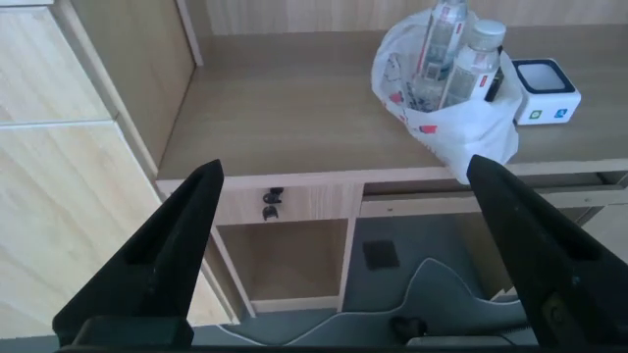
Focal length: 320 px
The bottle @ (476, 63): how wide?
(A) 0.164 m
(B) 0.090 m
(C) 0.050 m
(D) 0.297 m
(C) 0.050 m
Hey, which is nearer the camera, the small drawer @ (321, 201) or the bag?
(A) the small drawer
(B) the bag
(B) the bag
